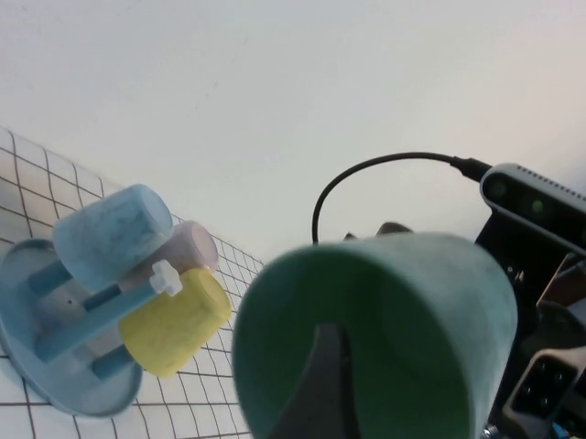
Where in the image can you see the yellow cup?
column 174, row 320
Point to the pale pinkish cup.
column 188, row 246
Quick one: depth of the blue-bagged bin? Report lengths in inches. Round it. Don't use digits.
no blue-bagged bin in this image
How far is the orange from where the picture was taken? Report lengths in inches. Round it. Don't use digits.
not in view
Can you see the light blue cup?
yes
